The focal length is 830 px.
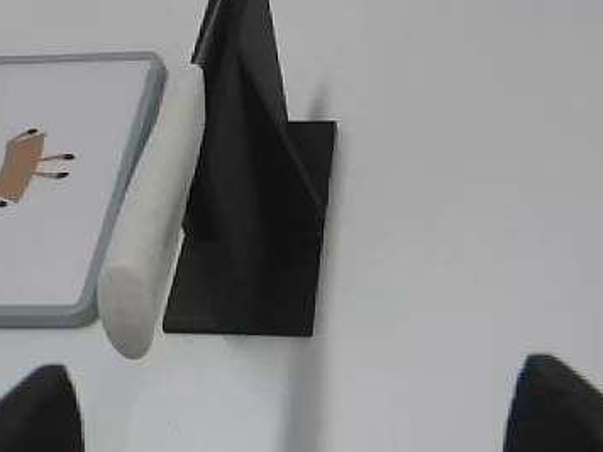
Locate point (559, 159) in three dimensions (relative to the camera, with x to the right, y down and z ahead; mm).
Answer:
(147, -38, 476)

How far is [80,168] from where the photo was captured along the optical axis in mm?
508

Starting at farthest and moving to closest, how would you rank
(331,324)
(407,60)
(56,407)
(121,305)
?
(407,60) → (331,324) → (121,305) → (56,407)

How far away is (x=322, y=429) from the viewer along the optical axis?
1.255 ft

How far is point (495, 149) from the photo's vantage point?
19.21 inches

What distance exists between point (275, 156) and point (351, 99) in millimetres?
121

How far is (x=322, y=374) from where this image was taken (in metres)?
0.401

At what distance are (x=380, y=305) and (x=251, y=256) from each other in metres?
0.071

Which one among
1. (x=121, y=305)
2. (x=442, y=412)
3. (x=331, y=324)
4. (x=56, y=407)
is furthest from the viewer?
(x=331, y=324)

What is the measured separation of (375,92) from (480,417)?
0.772 feet

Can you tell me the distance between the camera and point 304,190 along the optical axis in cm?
44.7

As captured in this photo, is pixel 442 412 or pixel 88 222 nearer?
pixel 442 412

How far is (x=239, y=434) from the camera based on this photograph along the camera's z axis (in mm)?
385

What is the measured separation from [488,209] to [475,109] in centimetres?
8.3

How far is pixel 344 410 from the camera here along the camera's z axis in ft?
1.273

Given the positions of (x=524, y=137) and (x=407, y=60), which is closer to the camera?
(x=524, y=137)

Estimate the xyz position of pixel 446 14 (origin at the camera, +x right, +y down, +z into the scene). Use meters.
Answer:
(0.100, -0.145, 0.578)

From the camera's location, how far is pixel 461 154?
0.488 m

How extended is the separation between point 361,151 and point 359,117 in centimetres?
3.0

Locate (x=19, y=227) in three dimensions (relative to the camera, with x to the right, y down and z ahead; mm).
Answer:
(-162, 1, 481)

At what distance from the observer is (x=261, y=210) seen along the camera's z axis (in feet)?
1.408

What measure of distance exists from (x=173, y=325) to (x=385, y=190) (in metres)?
0.144

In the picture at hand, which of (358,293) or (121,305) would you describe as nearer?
(121,305)
